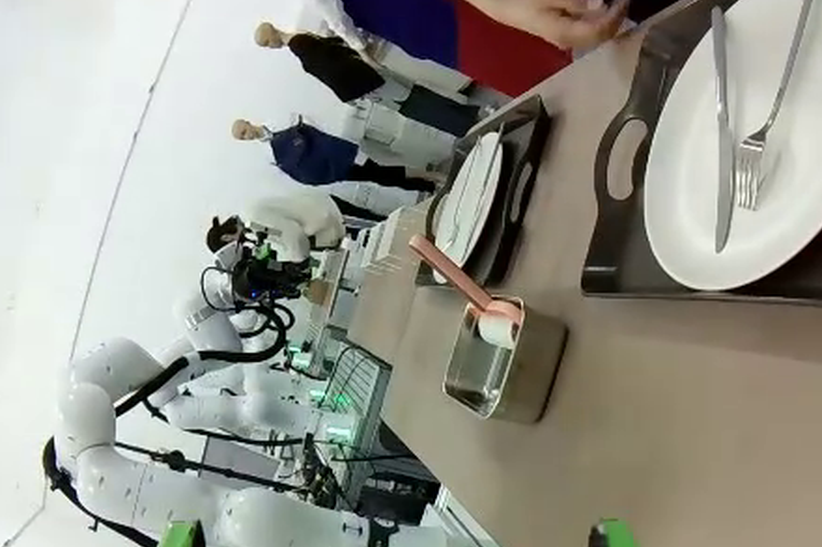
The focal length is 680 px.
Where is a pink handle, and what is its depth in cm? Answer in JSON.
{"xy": [419, 243], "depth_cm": 70.5}
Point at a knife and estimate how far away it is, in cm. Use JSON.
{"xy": [718, 17], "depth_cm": 49.1}
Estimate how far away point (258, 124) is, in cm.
470.1
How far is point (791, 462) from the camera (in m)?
0.351
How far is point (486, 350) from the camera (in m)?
0.818
